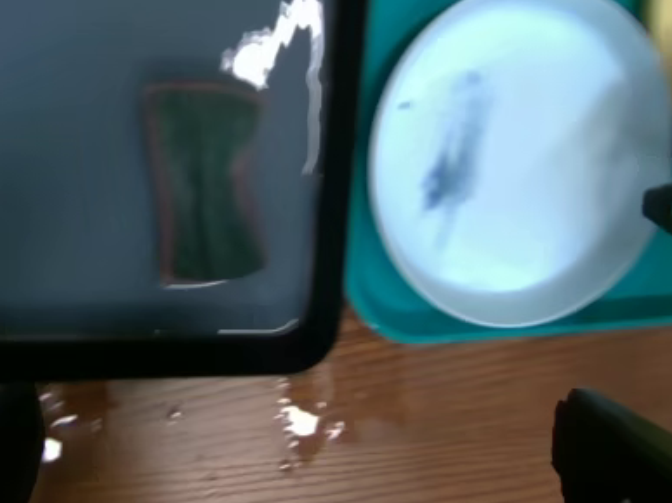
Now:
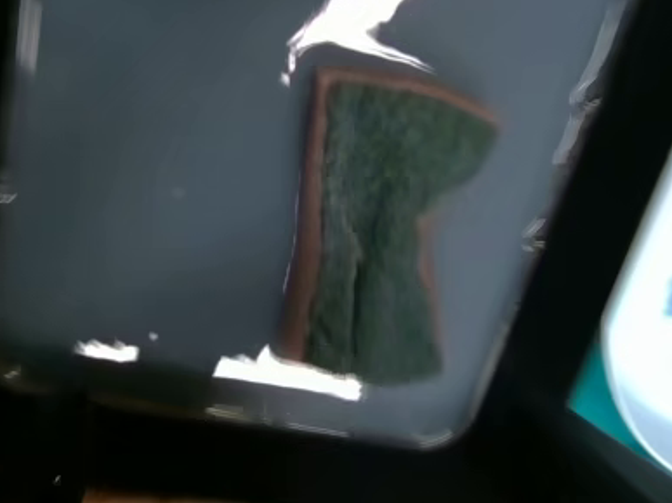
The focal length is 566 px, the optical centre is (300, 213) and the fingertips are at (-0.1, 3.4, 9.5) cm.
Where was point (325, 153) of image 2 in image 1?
[158, 137]
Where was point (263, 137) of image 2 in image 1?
[116, 137]
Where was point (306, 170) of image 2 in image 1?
[149, 151]
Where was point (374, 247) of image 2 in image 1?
[201, 190]
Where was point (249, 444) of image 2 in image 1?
[149, 345]
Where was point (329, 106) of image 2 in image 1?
[152, 108]
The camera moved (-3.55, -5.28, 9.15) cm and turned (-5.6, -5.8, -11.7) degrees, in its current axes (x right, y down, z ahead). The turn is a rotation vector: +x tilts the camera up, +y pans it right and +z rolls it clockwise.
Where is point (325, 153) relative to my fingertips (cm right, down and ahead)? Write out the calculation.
Same point in image 1: (158, 137)
Lens distortion: small
Corrected for the turn = (158, 137) rotated by (5.6, 5.8, 11.7) degrees = (239, 60)
Parallax in y = 60 − 153 = -93 px
Pixels from centre = 60 − 213 = -153 px
Depth = (focal length × move down − pixels from centre × move ahead) ÷ parallax = (566 × (-5.28) − (-153) × 9.15) ÷ (-93) = (-2988.48 − (-1399.95)) ÷ (-93) = -1588.53 ÷ (-93) = 17.1 cm
Right of the camera = (x − centre x) × depth ÷ focal length = (325 − 300) × 17.1 ÷ 566 = 0.8 cm
Down from the camera = (y − centre y) × depth ÷ focal length = (153 − 213) × 17.1 ÷ 566 = -1.8 cm
Offset = (right, down, depth) − fingertips = (0.8, -1.8, 17.1) − (-0.1, 3.4, 9.5) = (0.9, -5.2, 7.6) cm
Would closing now pinch that exact spot? no
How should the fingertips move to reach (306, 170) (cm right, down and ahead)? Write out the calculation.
Same point in image 1: (149, 151)
Lens distortion: small
Corrected for the turn = (149, 151) rotated by (5.6, 5.8, 11.7) degrees = (228, 73)
Parallax in y = 73 − 170 = -97 px
Pixels from centre = 73 − 213 = -140 px
Depth = (focal length × move down − pixels from centre × move ahead) ÷ parallax = (566 × (-5.28) − (-140) × 9.15) ÷ (-97) = (-2988.48 − (-1281)) ÷ (-97) = -1707.48 ÷ (-97) = 17.6 cm
Right of the camera = (x − centre x) × depth ÷ focal length = (306 − 300) × 17.6 ÷ 566 = 0.2 cm
Down from the camera = (y − centre y) × depth ÷ focal length = (170 − 213) × 17.6 ÷ 566 = -1.3 cm
Offset = (right, down, depth) − fingertips = (0.2, -1.3, 17.6) − (-0.1, 3.4, 9.5) = (0.3, -4.7, 8.1) cm
Would closing now pinch that exact spot? no
